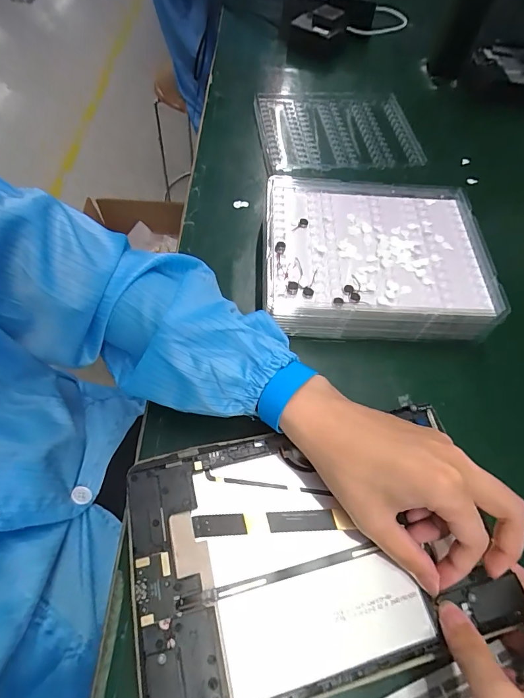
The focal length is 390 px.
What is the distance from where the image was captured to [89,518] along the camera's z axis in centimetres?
38.1

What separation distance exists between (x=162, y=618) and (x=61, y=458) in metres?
0.18

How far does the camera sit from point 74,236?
295mm

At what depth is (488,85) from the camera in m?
0.59

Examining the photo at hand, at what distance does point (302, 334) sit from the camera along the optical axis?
36.2cm

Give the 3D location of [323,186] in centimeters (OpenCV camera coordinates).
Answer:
(6.8, -18.0, 42.6)

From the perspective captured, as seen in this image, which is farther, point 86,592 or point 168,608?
point 86,592

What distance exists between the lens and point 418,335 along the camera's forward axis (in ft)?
1.21

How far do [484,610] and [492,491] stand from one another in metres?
0.08

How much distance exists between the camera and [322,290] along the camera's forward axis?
34.7cm

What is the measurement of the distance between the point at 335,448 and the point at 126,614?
17.6 cm

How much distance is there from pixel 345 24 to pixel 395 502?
29.31 inches

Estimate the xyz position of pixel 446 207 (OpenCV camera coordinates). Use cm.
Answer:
(19.8, -15.2, 41.4)

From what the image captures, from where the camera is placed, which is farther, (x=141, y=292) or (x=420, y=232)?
(x=420, y=232)

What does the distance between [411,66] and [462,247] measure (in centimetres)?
46.4

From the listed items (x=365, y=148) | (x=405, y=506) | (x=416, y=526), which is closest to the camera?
(x=405, y=506)

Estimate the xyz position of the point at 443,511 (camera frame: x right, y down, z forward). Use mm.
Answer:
(105, 94, 224)

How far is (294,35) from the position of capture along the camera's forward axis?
0.65 meters

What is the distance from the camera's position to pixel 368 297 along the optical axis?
0.35m

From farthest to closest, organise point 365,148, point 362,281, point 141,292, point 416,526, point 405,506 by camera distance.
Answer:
point 365,148 > point 362,281 > point 141,292 > point 416,526 > point 405,506

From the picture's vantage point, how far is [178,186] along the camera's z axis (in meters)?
1.55

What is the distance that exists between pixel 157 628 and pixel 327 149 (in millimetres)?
547

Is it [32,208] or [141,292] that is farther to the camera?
[141,292]
